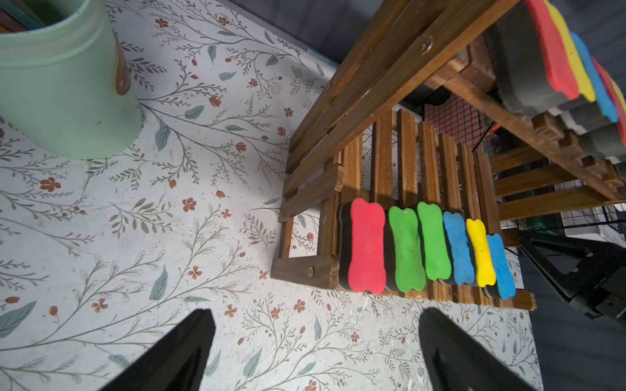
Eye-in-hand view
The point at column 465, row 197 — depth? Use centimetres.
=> around 29.7 cm
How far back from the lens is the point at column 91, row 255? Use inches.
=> around 9.0 in
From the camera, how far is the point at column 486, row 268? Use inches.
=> around 9.5 in
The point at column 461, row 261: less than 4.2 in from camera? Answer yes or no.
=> no
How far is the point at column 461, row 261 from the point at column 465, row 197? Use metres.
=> around 0.107 m
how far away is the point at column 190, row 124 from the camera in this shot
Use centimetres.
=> around 30.4 cm
